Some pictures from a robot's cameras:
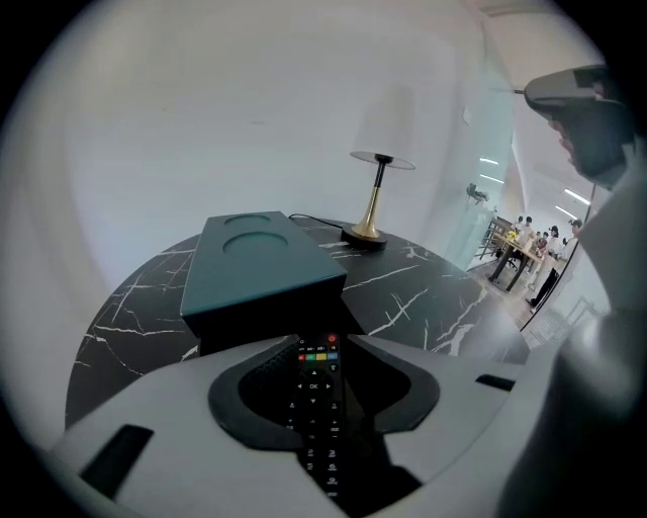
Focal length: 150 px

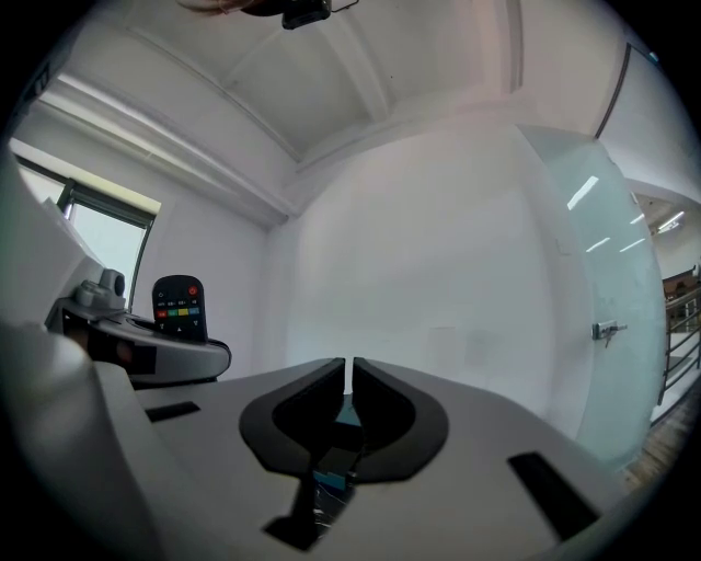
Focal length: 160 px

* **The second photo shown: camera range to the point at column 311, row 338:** 109.8 cm
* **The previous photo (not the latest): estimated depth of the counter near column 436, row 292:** 25.7 cm
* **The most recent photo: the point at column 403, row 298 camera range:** 86.8 cm
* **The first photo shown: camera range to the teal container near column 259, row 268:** 14.3 cm
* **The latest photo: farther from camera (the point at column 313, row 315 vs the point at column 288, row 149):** the point at column 288, row 149
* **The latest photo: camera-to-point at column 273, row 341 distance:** 127.5 cm
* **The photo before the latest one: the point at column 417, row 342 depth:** 16.3 cm
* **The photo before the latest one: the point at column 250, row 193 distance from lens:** 43.0 cm
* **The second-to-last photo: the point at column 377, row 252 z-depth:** 37.0 cm
